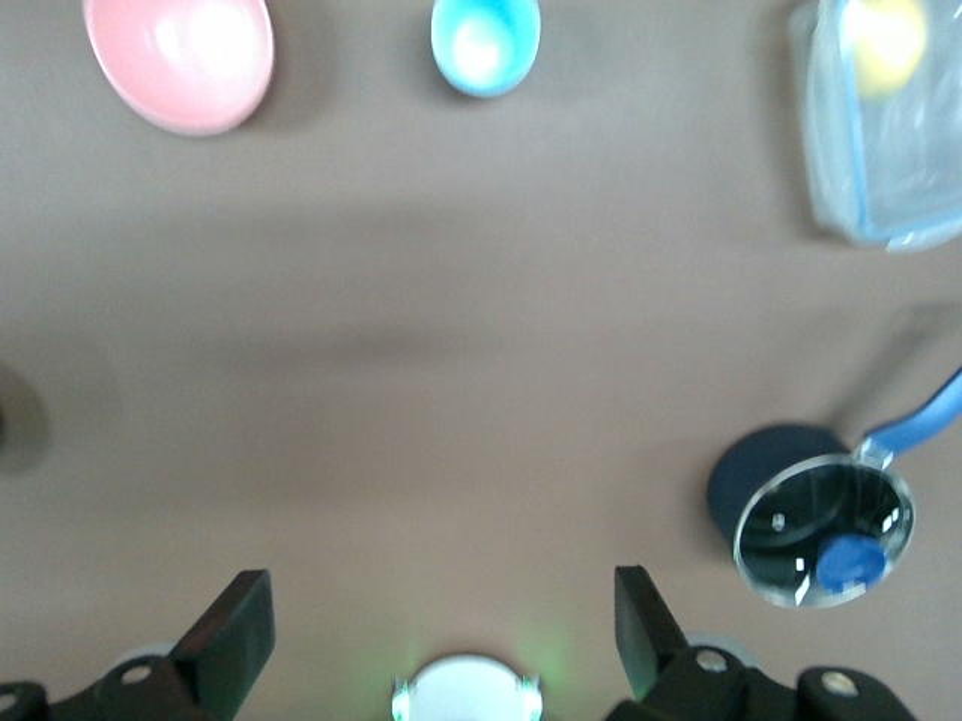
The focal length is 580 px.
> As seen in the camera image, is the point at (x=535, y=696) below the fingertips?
yes
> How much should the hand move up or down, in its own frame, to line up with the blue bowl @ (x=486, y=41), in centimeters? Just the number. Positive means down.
-28.6
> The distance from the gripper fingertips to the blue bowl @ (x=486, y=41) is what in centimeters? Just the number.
44.8
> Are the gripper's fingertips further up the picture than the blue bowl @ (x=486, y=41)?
no
